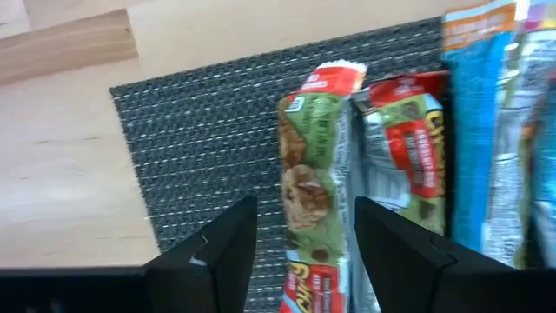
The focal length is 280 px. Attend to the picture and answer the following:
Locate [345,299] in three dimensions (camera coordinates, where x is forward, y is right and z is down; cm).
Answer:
(12.3, 2.9, 6.2)

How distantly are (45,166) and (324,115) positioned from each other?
158mm

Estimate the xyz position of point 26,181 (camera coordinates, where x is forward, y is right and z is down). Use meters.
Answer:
(0.160, -0.146, 0.013)

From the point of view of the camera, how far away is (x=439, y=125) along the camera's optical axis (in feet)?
0.347

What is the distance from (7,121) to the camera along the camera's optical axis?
0.153m

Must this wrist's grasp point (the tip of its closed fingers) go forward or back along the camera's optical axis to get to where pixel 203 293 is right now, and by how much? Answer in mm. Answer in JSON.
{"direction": "back", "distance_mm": 57}

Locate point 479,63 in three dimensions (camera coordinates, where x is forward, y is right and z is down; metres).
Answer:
(0.101, 0.072, -0.035)

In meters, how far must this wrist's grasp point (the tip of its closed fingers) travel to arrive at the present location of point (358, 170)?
0.028

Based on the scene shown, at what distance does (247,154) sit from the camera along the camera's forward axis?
0.139 m

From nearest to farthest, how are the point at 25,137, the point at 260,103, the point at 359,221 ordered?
the point at 359,221
the point at 260,103
the point at 25,137

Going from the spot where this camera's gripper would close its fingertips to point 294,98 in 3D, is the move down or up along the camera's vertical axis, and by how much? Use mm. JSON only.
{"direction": "up", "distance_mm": 43}

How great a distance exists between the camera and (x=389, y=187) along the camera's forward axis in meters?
0.113

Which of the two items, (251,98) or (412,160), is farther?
(251,98)

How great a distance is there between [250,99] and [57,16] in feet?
0.340

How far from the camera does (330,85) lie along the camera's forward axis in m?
0.109

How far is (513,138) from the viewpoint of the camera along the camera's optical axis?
10.1cm

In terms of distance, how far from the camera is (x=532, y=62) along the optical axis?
0.092 m

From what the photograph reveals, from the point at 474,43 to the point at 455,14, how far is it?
0.055ft

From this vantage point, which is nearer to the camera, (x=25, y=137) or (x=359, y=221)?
(x=359, y=221)

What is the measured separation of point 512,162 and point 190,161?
0.453 feet

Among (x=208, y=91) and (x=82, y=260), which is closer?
(x=208, y=91)

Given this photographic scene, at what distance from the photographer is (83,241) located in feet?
0.539

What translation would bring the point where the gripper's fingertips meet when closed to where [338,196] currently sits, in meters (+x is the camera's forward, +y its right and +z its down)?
(0.000, 0.012, -0.004)

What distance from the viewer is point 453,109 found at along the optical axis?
0.108 m

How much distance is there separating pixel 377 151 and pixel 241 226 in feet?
0.202

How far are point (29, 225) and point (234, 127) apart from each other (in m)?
0.143

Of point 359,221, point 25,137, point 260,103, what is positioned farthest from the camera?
point 25,137
